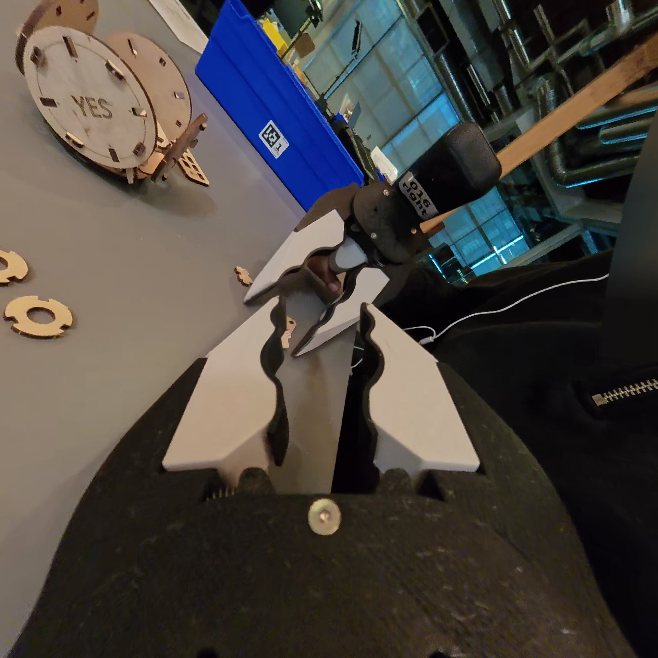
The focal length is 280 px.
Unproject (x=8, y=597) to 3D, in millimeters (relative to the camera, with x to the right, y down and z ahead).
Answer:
(-80, 67, 68)

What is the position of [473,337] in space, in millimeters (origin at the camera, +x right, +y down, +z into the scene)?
(144, 8, 276)

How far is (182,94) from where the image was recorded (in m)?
0.179

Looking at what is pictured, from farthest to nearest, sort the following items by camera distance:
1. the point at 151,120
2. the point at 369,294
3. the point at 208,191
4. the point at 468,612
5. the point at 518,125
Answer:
the point at 518,125 > the point at 208,191 > the point at 369,294 > the point at 151,120 > the point at 468,612

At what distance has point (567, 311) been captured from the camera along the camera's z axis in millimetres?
249

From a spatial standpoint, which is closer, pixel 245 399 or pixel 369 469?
pixel 245 399

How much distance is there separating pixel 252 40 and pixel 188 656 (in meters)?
0.537

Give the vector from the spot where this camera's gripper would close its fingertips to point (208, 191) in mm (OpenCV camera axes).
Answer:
(-110, -111, 100)

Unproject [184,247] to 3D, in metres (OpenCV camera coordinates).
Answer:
(-0.097, -0.055, 0.186)

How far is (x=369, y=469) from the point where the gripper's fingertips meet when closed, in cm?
12.1

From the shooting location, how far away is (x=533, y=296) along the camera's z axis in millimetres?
284

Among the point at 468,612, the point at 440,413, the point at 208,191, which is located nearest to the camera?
the point at 468,612

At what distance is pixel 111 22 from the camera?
0.275 m

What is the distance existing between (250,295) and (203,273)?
0.033m

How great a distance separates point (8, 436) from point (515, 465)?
0.139 m

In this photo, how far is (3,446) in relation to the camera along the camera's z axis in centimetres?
8.0

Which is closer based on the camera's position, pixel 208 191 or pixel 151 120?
pixel 151 120

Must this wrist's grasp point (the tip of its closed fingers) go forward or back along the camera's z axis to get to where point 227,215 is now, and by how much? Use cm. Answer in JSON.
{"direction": "forward", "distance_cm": 10.3}

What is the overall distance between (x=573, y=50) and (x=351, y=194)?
13.367ft

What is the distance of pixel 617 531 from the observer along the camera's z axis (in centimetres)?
13.2

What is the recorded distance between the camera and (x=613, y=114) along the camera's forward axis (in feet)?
6.982

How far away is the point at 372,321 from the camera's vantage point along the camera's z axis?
4.60 inches

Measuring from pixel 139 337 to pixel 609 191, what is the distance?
4782 mm

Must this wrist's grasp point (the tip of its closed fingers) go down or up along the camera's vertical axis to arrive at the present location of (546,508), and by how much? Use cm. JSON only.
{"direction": "down", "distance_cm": 5.0}

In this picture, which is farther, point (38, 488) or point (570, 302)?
point (570, 302)

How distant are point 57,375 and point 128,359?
0.024 metres

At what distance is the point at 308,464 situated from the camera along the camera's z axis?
17.1 centimetres
